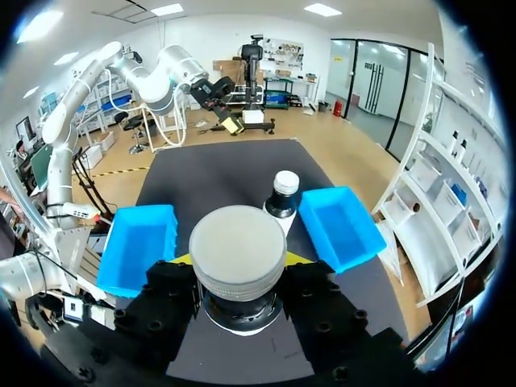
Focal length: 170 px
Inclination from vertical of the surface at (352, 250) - 88 deg
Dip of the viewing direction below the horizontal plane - 44 deg
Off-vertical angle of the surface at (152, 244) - 88 deg
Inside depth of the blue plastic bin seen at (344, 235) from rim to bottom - 6.8 cm
